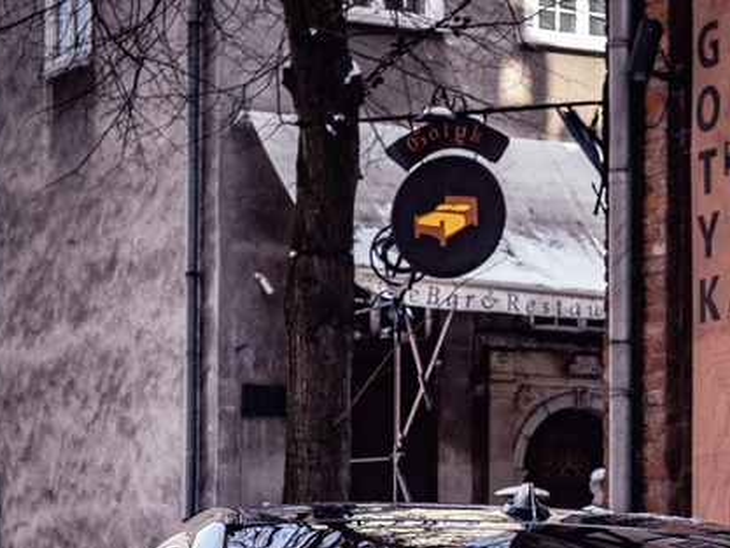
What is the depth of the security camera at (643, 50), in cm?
1398.4
